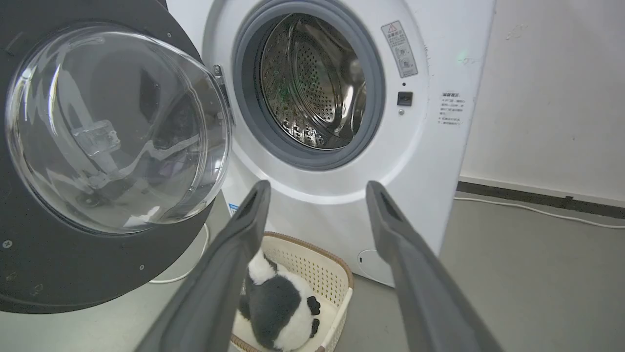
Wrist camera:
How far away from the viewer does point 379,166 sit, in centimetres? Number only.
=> 47.1
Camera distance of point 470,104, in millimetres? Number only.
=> 338
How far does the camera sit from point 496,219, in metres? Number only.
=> 0.796
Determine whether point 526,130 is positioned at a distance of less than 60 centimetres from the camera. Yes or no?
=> No.
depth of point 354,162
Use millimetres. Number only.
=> 493
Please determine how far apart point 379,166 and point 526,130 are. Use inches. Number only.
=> 24.1
